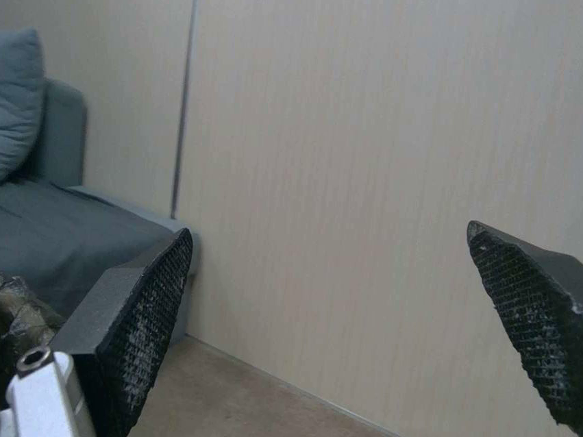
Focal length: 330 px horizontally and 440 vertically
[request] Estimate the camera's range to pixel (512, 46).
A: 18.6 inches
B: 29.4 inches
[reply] B
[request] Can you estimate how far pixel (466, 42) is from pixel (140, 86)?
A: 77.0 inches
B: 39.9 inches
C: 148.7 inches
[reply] B
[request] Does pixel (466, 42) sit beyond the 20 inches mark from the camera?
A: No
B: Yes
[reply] B
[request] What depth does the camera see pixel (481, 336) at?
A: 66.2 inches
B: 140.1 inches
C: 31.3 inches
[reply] C
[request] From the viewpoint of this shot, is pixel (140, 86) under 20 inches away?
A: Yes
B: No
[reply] B
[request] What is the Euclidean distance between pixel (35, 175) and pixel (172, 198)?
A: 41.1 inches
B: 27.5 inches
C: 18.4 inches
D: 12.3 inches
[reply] C
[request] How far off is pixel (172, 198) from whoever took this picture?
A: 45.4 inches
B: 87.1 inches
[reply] A
